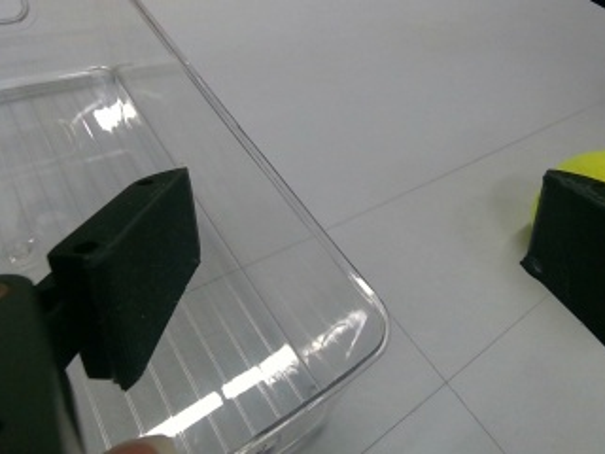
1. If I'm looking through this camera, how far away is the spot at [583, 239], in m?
around 0.078 m
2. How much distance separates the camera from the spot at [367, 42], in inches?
around 13.8 in
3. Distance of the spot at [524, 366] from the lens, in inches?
around 7.0 in
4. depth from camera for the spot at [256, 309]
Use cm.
around 18.1 cm
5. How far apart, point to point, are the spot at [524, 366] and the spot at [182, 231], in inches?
around 6.5 in
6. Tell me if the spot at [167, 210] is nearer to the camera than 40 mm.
no
